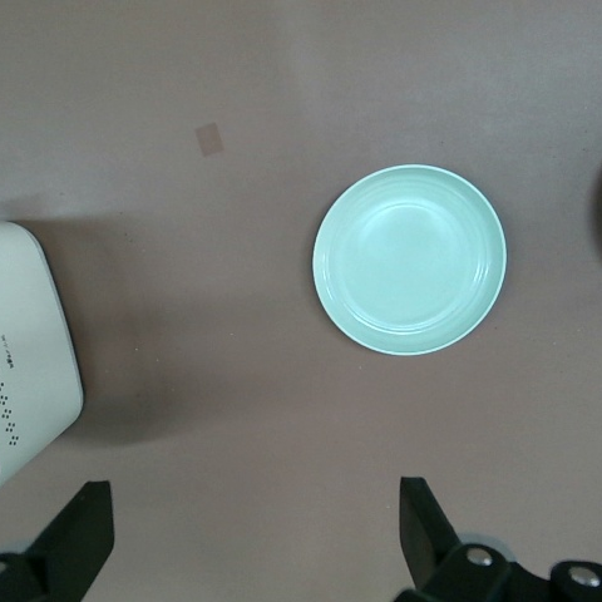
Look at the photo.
(1) pointing at the mint-green plate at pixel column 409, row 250: required horizontal and vertical move
Tell me briefly.
Solution: About 0.138 metres to the right and 0.091 metres up.
(2) I'd like the distance from the camera to the mint-green plate. Tell me briefly.
Solution: 0.520 metres.
